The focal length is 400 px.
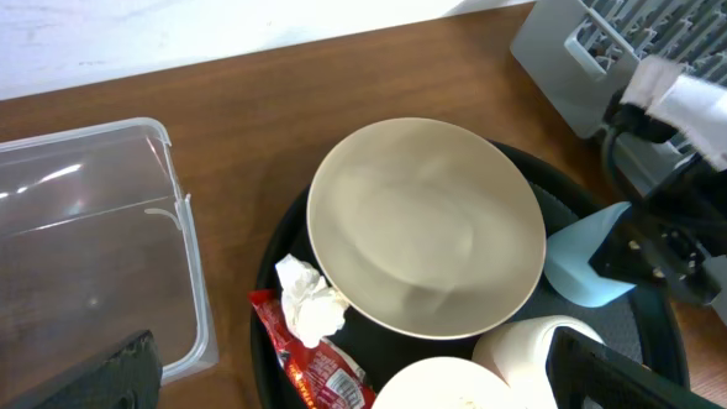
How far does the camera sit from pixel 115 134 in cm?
28.6

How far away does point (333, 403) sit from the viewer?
28.4 cm

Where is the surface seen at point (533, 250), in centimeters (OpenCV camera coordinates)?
(14.5, 3.9, 34.4)

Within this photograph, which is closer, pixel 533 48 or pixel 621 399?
pixel 621 399

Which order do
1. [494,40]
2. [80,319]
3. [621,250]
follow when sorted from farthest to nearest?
[494,40] > [80,319] > [621,250]

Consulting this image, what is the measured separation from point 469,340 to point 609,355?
0.281 meters

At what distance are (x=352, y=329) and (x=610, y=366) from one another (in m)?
0.278

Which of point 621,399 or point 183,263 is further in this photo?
point 183,263

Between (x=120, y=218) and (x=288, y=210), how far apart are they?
0.151 meters

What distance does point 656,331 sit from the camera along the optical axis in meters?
0.360

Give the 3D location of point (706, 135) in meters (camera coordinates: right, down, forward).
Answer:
(0.201, -0.040, 0.236)

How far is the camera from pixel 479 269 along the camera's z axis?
1.206ft

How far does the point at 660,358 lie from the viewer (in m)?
0.349

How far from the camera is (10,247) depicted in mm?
330

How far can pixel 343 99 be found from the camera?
456mm

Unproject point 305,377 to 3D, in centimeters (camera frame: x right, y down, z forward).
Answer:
(-4.2, 12.6, 28.9)

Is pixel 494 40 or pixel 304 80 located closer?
pixel 304 80

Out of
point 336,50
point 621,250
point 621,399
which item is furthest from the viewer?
point 336,50

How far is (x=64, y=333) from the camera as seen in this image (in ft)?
1.003

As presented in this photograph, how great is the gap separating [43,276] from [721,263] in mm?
597

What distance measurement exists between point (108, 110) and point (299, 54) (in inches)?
8.57

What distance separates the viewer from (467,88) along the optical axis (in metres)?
0.489

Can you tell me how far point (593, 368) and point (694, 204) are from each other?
21.4 centimetres
